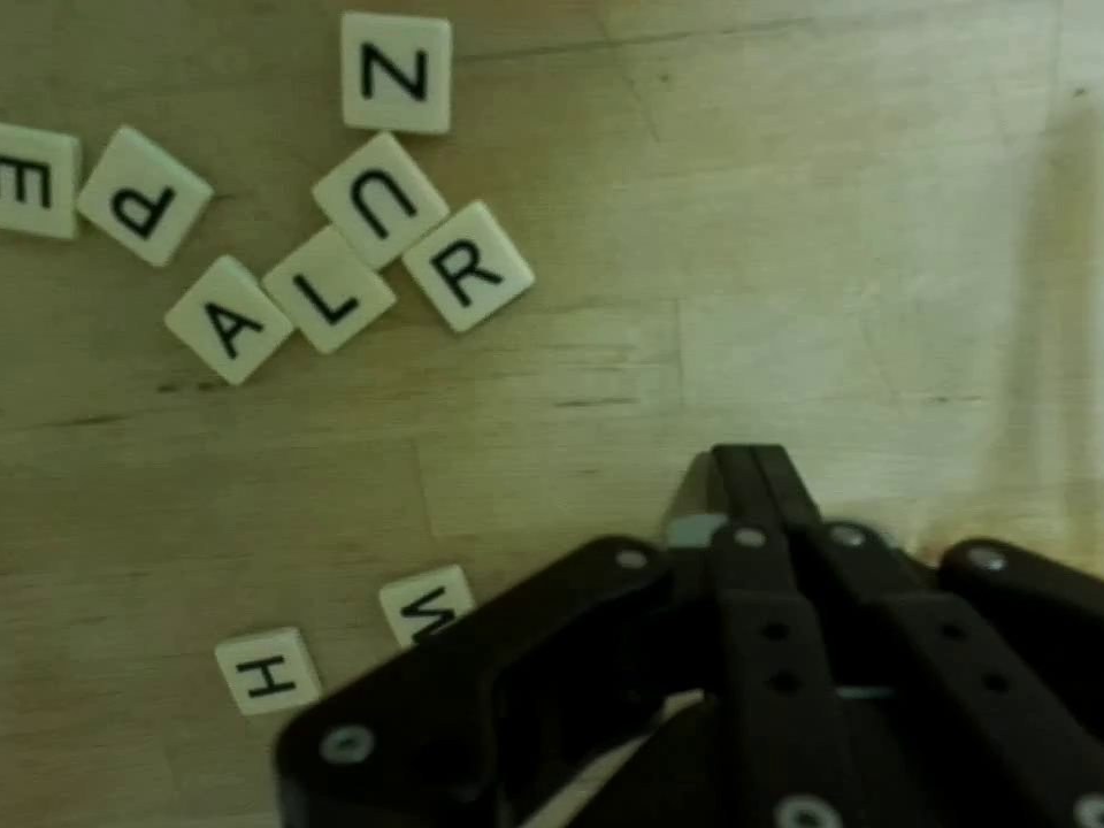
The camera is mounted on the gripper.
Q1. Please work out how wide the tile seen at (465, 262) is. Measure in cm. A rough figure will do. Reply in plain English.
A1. To grasp the tile seen at (465, 262), the gripper must open about 2 cm.

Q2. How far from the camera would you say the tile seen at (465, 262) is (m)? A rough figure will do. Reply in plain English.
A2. Along the camera's viewing axis, the tile seen at (465, 262) is 0.16 m out.

